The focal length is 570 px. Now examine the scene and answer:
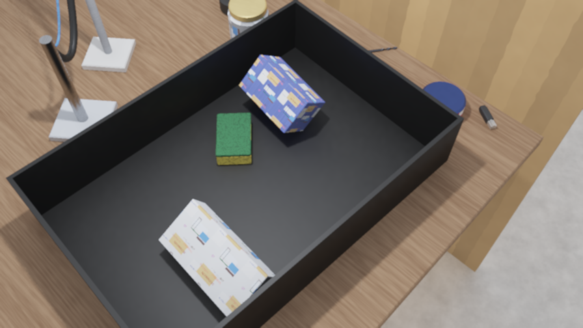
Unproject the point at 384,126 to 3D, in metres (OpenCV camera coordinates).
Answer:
(0.173, -0.070, 1.065)

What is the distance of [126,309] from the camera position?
86.5cm

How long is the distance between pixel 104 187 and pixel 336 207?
403 millimetres

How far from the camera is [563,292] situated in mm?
1873

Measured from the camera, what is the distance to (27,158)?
3.366ft

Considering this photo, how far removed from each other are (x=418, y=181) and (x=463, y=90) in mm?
260

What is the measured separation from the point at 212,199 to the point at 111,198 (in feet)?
0.57

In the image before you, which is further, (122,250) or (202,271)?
(122,250)

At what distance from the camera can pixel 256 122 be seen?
42.10 inches

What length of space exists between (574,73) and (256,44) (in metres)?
0.66

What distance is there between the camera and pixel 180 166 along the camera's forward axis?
39.87 inches

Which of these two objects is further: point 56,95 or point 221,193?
point 56,95

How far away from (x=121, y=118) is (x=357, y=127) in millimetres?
422

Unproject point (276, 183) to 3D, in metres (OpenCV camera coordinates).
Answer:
(-0.027, 0.033, 0.994)

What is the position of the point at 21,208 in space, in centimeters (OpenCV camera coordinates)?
(-45.8, 7.6, 96.8)

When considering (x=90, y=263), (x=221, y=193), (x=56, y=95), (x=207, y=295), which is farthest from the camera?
(x=56, y=95)

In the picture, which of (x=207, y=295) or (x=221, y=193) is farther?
(x=221, y=193)

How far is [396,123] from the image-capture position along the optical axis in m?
1.06

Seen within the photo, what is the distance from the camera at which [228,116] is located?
103.8 centimetres

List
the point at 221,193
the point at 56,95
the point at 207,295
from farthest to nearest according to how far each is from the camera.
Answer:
the point at 56,95 → the point at 221,193 → the point at 207,295

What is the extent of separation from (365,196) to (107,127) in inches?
17.59

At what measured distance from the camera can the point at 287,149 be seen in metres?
1.03

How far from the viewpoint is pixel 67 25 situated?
4.008 feet
